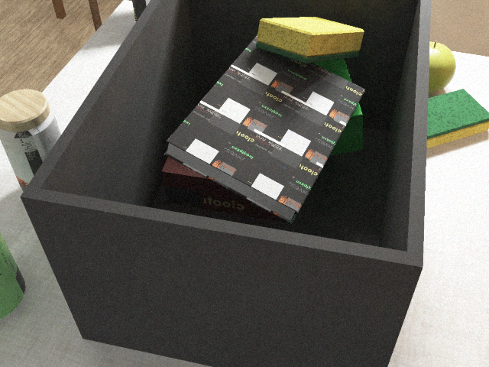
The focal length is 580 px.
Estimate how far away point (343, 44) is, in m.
0.629
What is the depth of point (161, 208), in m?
0.723
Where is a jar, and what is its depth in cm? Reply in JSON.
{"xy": [27, 131], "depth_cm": 64.2}
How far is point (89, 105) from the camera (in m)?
0.519
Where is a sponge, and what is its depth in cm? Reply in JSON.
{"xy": [454, 118], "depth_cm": 79.7}
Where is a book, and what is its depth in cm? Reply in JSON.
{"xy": [267, 128], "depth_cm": 55.8}
